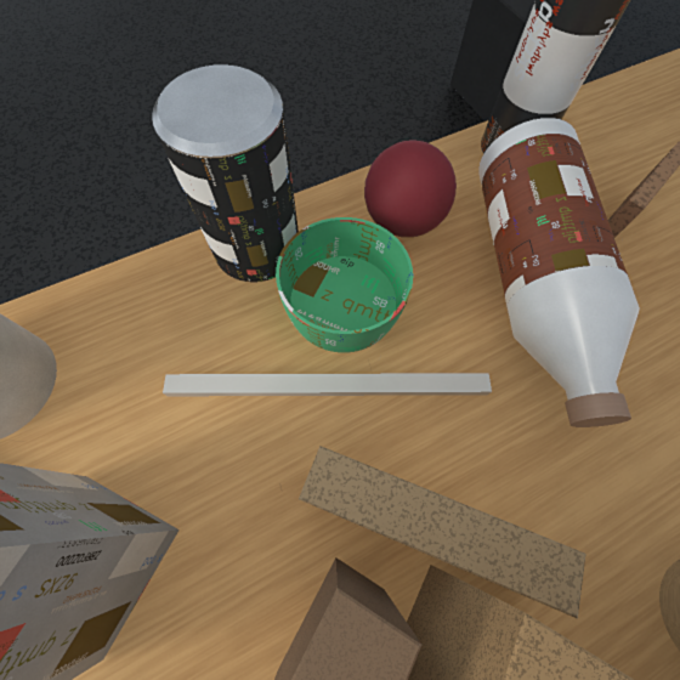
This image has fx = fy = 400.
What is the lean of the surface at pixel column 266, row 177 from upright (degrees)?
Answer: About 0 deg.
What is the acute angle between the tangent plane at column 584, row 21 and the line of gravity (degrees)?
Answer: About 0 deg.
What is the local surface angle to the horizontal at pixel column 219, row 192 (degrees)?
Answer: About 90 deg.
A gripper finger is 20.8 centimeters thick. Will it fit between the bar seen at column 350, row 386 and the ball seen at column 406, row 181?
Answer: No.
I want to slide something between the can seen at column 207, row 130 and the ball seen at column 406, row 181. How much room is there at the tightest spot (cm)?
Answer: About 5.2 centimeters.
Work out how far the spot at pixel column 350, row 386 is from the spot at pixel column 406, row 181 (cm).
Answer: About 14.0 centimeters.
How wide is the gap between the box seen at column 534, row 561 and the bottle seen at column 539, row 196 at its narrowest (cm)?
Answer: About 6.7 centimeters.
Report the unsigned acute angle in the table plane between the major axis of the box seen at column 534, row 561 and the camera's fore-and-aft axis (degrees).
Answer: About 70 deg.
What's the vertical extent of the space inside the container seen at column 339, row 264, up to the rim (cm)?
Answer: About 3.8 centimeters.
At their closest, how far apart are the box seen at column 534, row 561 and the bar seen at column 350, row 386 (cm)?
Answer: About 4.1 centimeters.
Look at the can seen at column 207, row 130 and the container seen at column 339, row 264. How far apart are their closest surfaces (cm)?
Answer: About 0.5 centimeters.
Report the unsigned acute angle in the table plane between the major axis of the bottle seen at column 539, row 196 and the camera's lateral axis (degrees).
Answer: About 89 deg.
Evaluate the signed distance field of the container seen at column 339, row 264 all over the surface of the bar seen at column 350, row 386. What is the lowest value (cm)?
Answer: About 1.6 centimeters.
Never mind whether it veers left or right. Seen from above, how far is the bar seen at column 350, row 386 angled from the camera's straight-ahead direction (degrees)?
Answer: About 88 deg.
